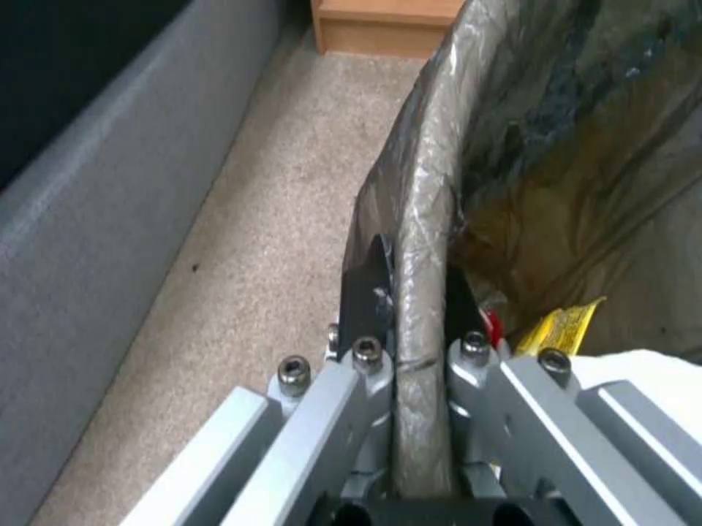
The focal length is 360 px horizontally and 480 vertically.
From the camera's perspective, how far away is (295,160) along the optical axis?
0.561 m

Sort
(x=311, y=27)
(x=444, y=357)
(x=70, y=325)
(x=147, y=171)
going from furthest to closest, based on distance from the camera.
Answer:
(x=311, y=27) > (x=147, y=171) > (x=70, y=325) > (x=444, y=357)

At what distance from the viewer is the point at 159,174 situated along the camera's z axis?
1.398ft

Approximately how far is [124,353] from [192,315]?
3.29 inches

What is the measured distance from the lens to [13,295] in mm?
285

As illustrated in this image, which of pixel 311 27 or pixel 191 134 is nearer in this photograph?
pixel 191 134

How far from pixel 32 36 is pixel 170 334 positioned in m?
0.258

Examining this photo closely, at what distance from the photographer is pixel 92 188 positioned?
33.9 cm

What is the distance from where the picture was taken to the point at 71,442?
37.1cm

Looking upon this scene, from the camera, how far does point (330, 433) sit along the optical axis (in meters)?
0.072

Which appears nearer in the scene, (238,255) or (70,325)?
(70,325)

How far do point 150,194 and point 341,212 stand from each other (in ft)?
0.795

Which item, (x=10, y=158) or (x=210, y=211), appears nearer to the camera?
(x=10, y=158)

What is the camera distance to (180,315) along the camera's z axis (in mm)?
448

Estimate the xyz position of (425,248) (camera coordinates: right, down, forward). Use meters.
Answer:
(0.022, -0.004, 0.100)

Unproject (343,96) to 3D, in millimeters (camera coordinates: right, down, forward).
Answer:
(-10, -229, 628)

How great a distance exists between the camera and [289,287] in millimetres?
454

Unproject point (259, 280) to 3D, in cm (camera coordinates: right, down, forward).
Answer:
(-11.8, 1.4, 46.2)

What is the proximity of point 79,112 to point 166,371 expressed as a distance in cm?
22.5

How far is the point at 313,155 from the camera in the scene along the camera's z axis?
0.562 metres

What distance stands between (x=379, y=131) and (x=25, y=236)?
0.452 m

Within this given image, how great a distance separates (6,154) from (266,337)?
266mm

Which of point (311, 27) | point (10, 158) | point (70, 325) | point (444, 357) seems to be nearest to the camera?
point (444, 357)
